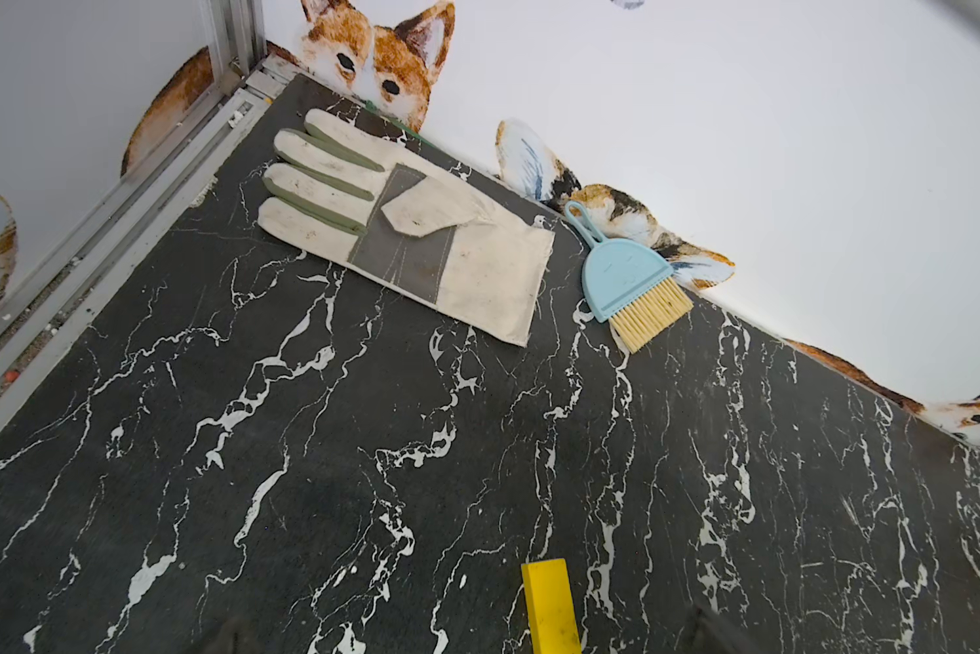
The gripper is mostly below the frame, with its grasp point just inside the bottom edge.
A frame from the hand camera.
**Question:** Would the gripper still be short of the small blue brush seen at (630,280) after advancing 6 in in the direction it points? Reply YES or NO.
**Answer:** YES

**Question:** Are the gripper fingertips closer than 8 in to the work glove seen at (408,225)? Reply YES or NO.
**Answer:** NO

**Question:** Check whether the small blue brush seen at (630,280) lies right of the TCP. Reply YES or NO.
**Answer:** YES

